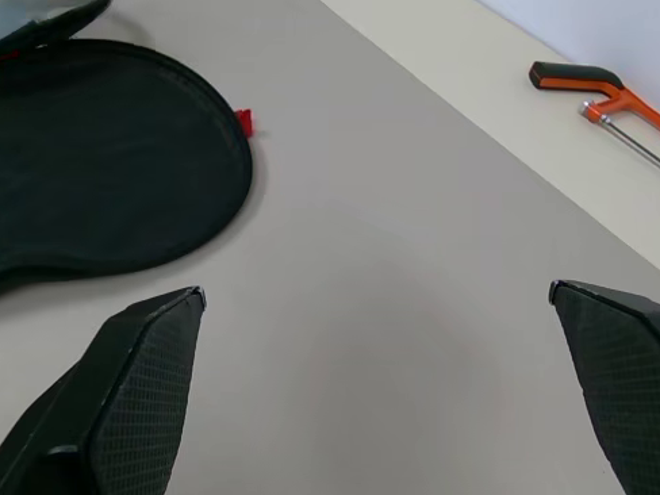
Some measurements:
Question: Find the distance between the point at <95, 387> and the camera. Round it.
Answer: The camera is 7cm from the point at <95, 387>.

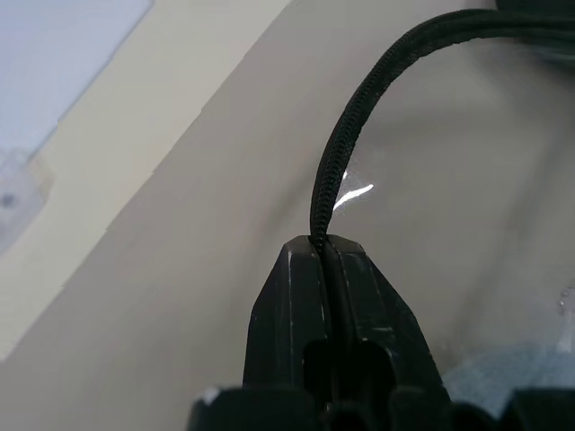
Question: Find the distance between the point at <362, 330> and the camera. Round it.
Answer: The camera is 6cm from the point at <362, 330>.

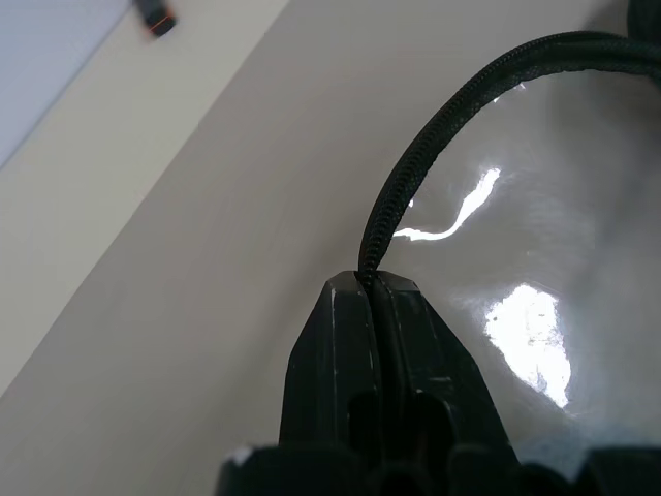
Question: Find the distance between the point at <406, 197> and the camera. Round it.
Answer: The camera is 9cm from the point at <406, 197>.

